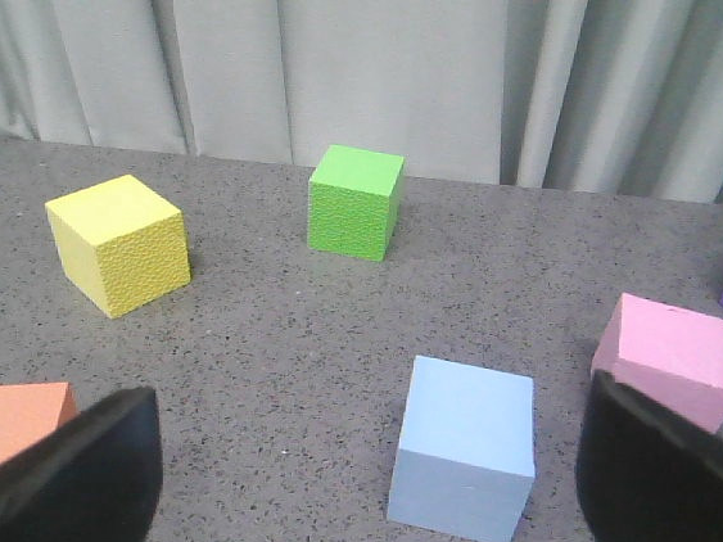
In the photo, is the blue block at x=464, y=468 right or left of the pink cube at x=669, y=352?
Left.
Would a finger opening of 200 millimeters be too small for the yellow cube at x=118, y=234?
No.
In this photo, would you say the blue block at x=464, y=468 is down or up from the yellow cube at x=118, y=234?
Down.
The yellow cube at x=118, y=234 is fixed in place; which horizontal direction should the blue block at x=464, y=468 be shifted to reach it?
Left.
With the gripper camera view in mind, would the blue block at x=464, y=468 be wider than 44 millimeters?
Yes.
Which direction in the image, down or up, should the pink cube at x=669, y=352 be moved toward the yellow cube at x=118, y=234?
Up.
